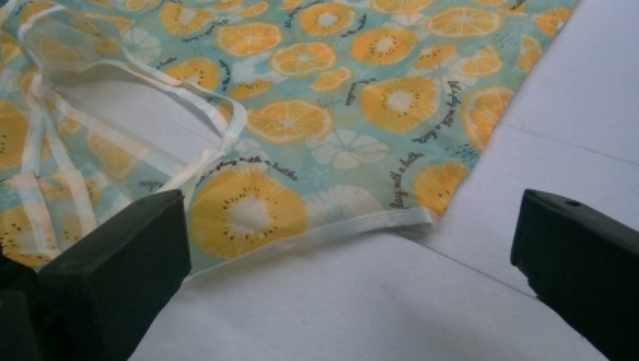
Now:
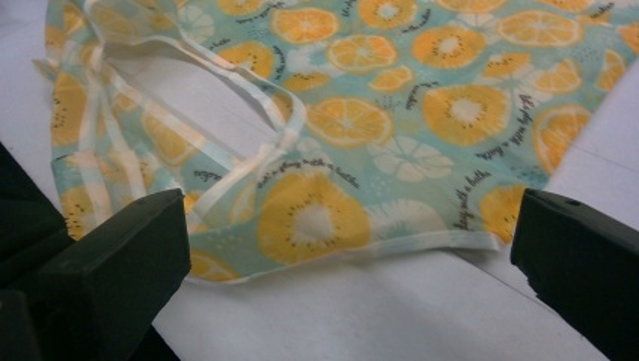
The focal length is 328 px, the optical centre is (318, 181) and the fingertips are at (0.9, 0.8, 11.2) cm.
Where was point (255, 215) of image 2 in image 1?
[189, 212]
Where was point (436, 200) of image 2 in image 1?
[371, 183]
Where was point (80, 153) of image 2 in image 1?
[19, 176]
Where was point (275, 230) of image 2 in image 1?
[211, 225]
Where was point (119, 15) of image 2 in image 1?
[63, 44]
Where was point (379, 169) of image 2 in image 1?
[316, 160]
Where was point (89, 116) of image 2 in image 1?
[32, 141]
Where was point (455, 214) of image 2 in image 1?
[391, 194]
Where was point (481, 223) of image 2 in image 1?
[414, 199]
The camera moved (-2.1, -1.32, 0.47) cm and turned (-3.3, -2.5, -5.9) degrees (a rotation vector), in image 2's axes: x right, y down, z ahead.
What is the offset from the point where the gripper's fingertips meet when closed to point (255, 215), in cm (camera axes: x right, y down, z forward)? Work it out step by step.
In image 1: (189, 212)
Lens distortion: small
Without the rotation = (189, 212) rotated by (3.3, 2.5, 5.9) degrees = (204, 180)
Parallax in x = 204 - 255 = -51 px
Pixels from centre = 204 - 318 = -114 px
Depth = (focal length * move right - pixels from centre * move ahead) / parallax = (328 * (-2.1) - (-114) * 0.47) / (-51) = (-688.8 - (-53.58)) / (-51) = -635.22 / (-51) = 12.5 cm
Right of the camera = (x - centre x) * depth / focal length = (255 - 318) * 12.5 / 328 = -2.4 cm
Down from the camera = (y - centre y) * depth / focal length = (215 - 181) * 12.5 / 328 = 1.3 cm
From the fingertips = (right, down, depth) - fingertips = (-2.4, 1.3, 12.5) - (0.9, 0.8, 11.2) = (-3.3, 0.5, 1.3) cm
Would the fingertips close on that exact spot? maybe
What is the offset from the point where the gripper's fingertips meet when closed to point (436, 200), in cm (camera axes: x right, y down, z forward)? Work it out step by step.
In image 1: (371, 183)
Lens distortion: small
Without the rotation = (371, 183) rotated by (3.3, 2.5, 5.9) degrees = (386, 170)
Parallax in x = 386 - 436 = -50 px
Pixels from centre = 386 - 318 = 68 px
Depth = (focal length * move right - pixels from centre * move ahead) / parallax = (328 * (-2.1) - 68 * 0.47) / (-50) = (-688.8 - 31.96) / (-50) = -720.76 / (-50) = 14.4 cm
Right of the camera = (x - centre x) * depth / focal length = (436 - 318) * 14.4 / 328 = 5.2 cm
Down from the camera = (y - centre y) * depth / focal length = (200 - 181) * 14.4 / 328 = 0.8 cm
From the fingertips = (right, down, depth) - fingertips = (5.2, 0.8, 14.4) - (0.9, 0.8, 11.2) = (4.3, 0.0, 3.2) cm
Would the fingertips close on that exact spot? no
